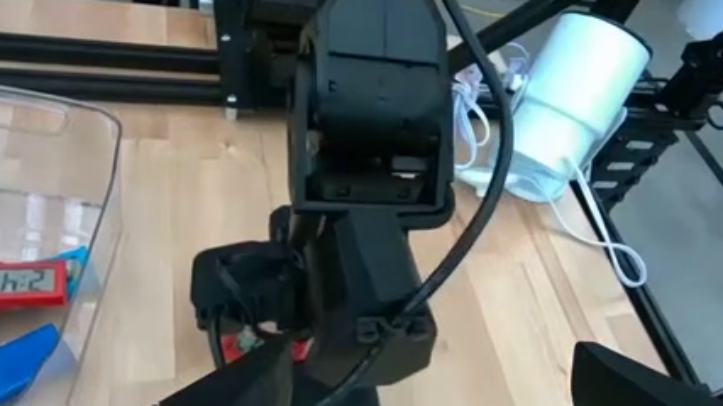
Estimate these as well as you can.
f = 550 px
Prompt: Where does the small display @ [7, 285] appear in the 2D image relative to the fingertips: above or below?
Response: above

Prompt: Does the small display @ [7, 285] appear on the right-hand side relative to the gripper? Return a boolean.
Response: false

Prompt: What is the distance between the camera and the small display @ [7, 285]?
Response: 0.403 m

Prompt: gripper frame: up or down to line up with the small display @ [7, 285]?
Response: down

